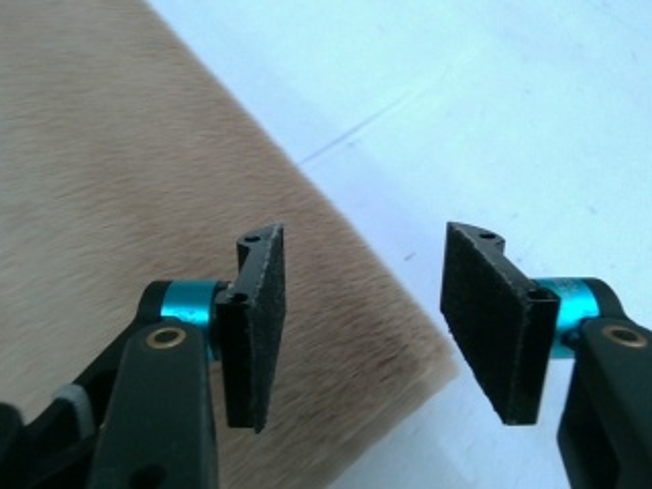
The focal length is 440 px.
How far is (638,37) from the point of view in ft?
0.707

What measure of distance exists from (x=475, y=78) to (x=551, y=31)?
0.052 metres

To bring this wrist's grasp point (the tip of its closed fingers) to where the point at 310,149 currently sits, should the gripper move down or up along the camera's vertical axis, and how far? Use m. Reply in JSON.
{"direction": "up", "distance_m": 0.047}

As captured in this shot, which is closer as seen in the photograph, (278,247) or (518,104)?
(278,247)

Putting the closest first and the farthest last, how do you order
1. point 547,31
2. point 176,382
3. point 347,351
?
point 176,382
point 347,351
point 547,31

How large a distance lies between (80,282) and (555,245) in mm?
173

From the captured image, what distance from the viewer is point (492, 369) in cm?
8.3

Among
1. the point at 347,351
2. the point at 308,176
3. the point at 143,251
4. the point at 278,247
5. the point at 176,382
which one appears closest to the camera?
the point at 176,382

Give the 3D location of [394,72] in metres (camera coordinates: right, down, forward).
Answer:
(0.032, -0.081, 0.207)

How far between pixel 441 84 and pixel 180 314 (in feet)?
0.567

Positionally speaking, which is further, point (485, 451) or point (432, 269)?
point (432, 269)

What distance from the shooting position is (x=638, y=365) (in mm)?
61

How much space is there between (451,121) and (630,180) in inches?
2.98

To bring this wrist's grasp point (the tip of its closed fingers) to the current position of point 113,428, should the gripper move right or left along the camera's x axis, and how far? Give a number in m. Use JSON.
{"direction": "left", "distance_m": 0.032}

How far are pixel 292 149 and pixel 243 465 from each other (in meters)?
0.124

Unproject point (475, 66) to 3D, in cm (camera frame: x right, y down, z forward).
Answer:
(7.0, -8.4, 20.9)

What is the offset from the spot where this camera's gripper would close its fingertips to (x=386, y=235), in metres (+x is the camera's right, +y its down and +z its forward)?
(0.016, -0.010, 0.058)

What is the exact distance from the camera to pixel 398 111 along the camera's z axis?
19.7 centimetres

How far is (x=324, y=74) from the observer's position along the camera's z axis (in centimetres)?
20.7

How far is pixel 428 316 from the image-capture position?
148mm

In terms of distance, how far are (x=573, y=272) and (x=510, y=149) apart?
5.7 cm

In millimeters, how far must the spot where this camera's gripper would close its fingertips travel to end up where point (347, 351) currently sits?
32

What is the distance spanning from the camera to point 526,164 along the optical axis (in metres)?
0.184

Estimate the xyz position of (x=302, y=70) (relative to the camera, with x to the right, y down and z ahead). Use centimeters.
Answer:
(-1.1, -8.2, 20.9)

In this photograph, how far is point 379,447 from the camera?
5.07 inches

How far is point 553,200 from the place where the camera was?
177 mm
